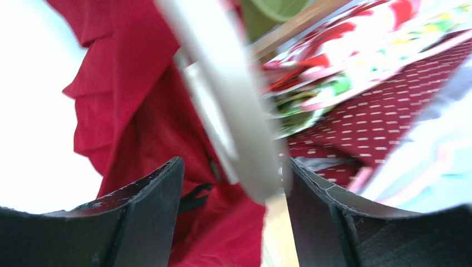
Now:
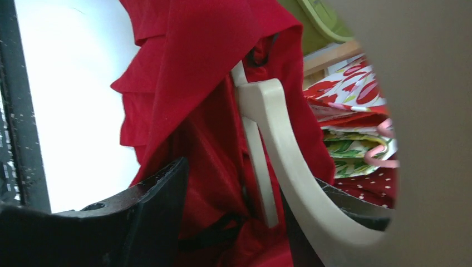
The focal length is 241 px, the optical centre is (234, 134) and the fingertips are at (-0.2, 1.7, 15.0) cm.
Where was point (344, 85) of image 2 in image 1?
[287, 58]
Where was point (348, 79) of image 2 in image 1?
[291, 53]
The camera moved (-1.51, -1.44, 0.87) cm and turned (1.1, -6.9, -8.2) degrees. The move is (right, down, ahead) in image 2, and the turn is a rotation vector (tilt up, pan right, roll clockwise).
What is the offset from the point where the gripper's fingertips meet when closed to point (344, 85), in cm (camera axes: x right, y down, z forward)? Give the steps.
In image 1: (287, 58)
Lens distortion: small
Without the rotation = (287, 58) rotated by (-1.1, 6.9, 8.2) degrees = (328, 71)
Shift in x = 328 − 344 = -16 px
Pixels from centre = 328 − 234 = 94 px
Depth = (focal length × move right − pixels from centre × move ahead) ÷ shift = (241 × (-1.51) − 94 × 0.87) ÷ (-16) = (-363.91 − 81.78) ÷ (-16) = -445.69 ÷ (-16) = 27.9 cm
Right of the camera = (x − centre x) × depth ÷ focal length = (344 − 234) × 27.9 ÷ 241 = 12.7 cm
Down from the camera = (y − centre y) × depth ÷ focal length = (85 − 134) × 27.9 ÷ 241 = -5.7 cm
Offset = (right, down, depth) − fingertips = (12.7, -5.7, 27.9) − (-0.2, 1.7, 15.0) = (12.9, -7.4, 12.9) cm
If I closed now, would that point be between the fingertips? no
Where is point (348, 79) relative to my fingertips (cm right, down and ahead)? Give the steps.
In image 1: (291, 53)
Lens distortion: small
Without the rotation = (291, 53) rotated by (-1.1, 6.9, 8.2) degrees = (333, 66)
Shift in x = 333 − 348 = -15 px
Pixels from centre = 333 − 234 = 99 px
Depth = (focal length × move right − pixels from centre × move ahead) ÷ shift = (241 × (-1.51) − 99 × 0.87) ÷ (-15) = (-363.91 − 86.13) ÷ (-15) = -450.04 ÷ (-15) = 30.0 cm
Right of the camera = (x − centre x) × depth ÷ focal length = (348 − 234) × 30.0 ÷ 241 = 14.2 cm
Down from the camera = (y − centre y) × depth ÷ focal length = (79 − 134) × 30.0 ÷ 241 = -6.8 cm
Offset = (right, down, depth) − fingertips = (14.2, -6.8, 30.0) − (-0.2, 1.7, 15.0) = (14.4, -8.5, 15.0) cm
If I closed now, would that point be between the fingertips? no
